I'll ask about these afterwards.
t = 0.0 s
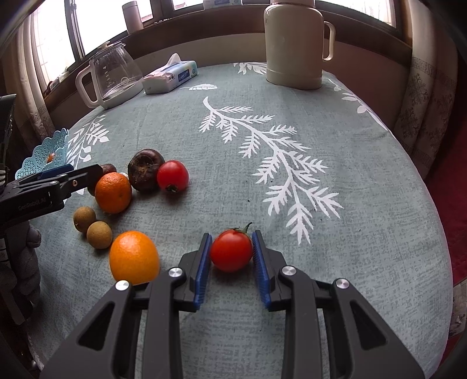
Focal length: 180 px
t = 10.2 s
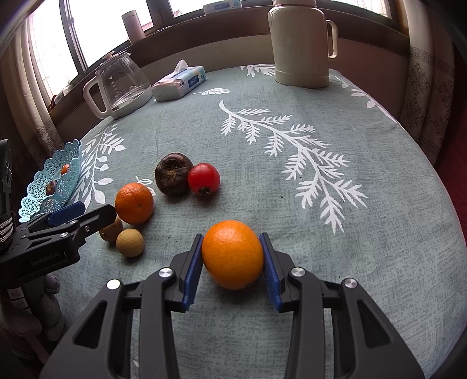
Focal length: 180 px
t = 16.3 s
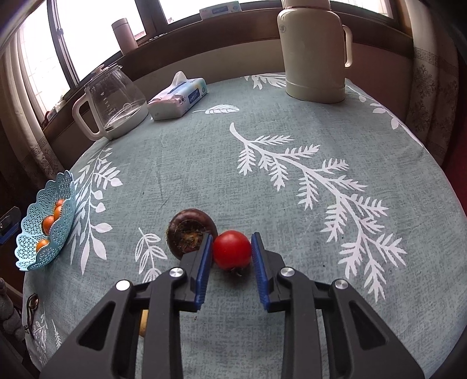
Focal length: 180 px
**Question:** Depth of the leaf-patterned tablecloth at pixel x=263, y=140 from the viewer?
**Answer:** 8.5 inches

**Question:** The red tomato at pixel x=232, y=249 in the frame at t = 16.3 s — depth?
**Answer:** 4.6 inches

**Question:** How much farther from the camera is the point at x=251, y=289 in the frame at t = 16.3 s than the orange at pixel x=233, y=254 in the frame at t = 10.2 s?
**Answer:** 0.9 inches

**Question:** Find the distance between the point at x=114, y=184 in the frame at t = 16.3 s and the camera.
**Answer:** 9.5 inches

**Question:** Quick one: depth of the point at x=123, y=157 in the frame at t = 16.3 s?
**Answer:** 11.3 inches

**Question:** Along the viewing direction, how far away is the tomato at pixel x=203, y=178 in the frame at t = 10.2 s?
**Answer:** 6.0 inches

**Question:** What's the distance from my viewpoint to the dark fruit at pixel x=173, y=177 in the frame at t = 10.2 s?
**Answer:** 6.5 inches

